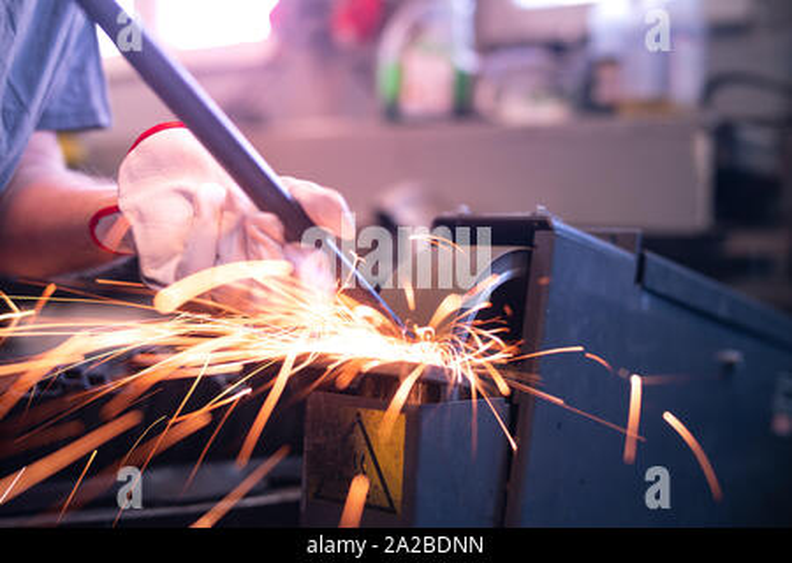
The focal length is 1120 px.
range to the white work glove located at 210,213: 78.2 centimeters
